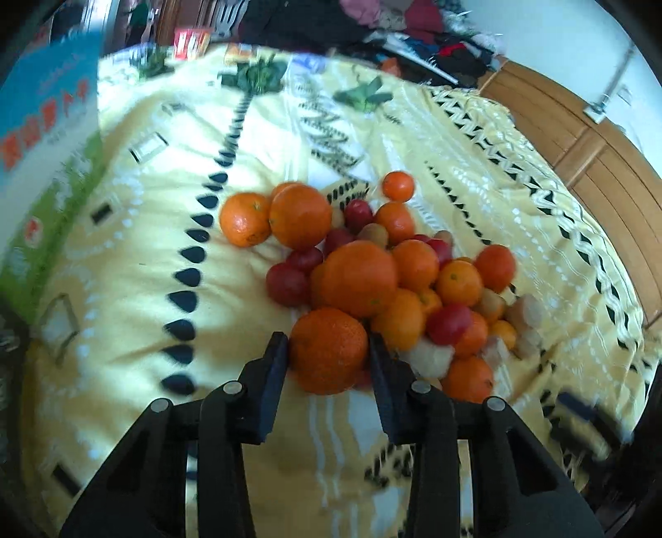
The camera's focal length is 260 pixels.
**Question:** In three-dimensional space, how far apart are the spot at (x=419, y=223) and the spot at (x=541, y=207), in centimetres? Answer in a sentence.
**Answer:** The Euclidean distance from the spot at (x=419, y=223) to the spot at (x=541, y=207) measures 40.3 centimetres.

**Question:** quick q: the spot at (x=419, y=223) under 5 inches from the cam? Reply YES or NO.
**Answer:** NO

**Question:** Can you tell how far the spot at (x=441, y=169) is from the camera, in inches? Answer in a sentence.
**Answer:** The spot at (x=441, y=169) has a depth from the camera of 14.7 inches.

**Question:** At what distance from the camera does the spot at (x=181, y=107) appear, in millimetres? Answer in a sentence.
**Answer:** The spot at (x=181, y=107) appears at a camera distance of 234 millimetres.

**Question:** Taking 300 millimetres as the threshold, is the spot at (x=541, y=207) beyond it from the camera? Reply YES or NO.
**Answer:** YES

